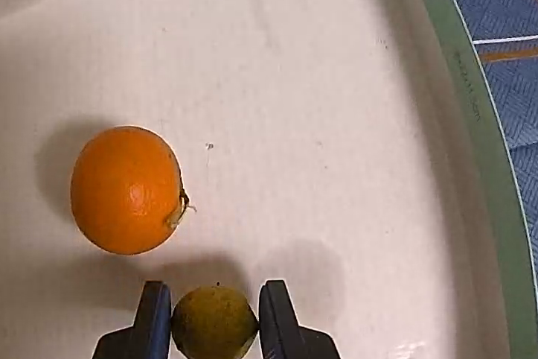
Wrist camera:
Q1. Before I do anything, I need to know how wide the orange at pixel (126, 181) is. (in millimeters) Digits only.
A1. 30

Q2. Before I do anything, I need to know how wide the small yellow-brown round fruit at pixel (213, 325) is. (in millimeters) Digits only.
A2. 22

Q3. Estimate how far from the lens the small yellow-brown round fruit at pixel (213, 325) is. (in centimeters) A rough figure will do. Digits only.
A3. 11

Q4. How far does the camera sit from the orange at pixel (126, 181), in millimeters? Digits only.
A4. 113

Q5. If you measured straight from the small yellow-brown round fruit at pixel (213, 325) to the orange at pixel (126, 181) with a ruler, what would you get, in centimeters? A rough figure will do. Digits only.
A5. 4

